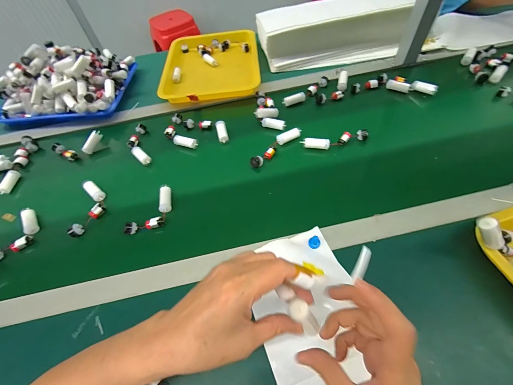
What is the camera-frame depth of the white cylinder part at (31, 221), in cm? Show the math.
Opposite edges: (27, 208), (32, 235)
Physical size across the line of sight ≈ 5.1 cm
Apparent size = √((32 − 27)² + (235 − 208)²) = 27 px
Focal length ≈ 260 px
Depth = focal length × physical size ÷ apparent size = 260 × 5.1 ÷ 27 = 49.1 cm
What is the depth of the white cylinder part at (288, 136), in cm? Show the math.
Opposite edges: (276, 142), (300, 130)
Physical size across the line of sight ≈ 5.9 cm
Apparent size = √((300 − 276)² + (142 − 130)²) = 27 px
Depth = focal length × physical size ÷ apparent size = 260 × 5.9 ÷ 27 = 56.8 cm
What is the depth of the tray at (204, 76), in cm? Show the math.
Opposite edges: (159, 82), (260, 70)
Physical size across the line of sight ≈ 30.1 cm
Apparent size = √((260 − 159)² + (82 − 70)²) = 102 px
Depth = focal length × physical size ÷ apparent size = 260 × 30.1 ÷ 102 = 76.7 cm
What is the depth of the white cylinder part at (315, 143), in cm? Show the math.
Opposite edges: (299, 142), (330, 144)
Physical size across the line of sight ≈ 6.4 cm
Apparent size = √((330 − 299)² + (144 − 142)²) = 31 px
Depth = focal length × physical size ÷ apparent size = 260 × 6.4 ÷ 31 = 53.7 cm
